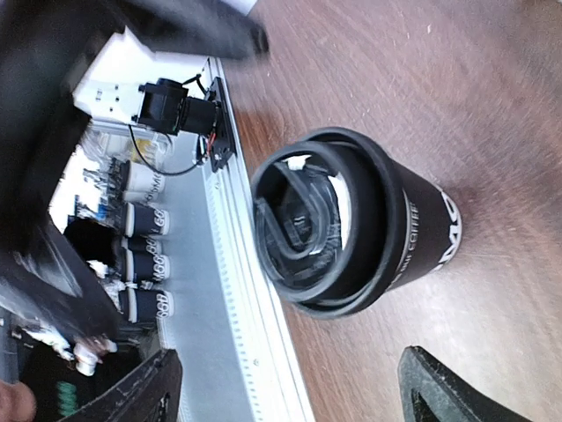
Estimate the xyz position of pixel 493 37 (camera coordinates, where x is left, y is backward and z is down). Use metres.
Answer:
(-0.154, -0.152, -0.126)

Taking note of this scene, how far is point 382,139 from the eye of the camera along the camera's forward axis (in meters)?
0.236

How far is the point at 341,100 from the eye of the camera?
277 millimetres

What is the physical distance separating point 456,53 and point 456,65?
0.011 meters

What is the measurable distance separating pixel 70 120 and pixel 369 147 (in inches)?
4.82

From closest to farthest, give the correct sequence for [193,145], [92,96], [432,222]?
[432,222]
[92,96]
[193,145]

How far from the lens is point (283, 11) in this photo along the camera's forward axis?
0.382m

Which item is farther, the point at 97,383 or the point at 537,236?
the point at 97,383

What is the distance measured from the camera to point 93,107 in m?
0.358

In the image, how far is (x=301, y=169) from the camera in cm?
12.5

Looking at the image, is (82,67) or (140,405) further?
(82,67)

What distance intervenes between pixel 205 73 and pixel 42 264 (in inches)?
24.85

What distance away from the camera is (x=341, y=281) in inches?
4.21

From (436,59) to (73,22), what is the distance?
23.9 cm

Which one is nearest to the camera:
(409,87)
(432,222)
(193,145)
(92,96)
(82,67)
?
(82,67)

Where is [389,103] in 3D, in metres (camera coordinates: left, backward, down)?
(-0.092, -0.230, -0.091)

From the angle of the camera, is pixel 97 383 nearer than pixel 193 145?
No

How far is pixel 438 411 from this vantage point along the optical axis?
6.2cm

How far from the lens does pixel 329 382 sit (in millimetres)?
255

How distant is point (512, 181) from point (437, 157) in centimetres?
6.0

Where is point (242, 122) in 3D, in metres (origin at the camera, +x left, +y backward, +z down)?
(0.058, -0.439, -0.135)

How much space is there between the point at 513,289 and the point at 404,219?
4.51 inches

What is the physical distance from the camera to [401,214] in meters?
0.103
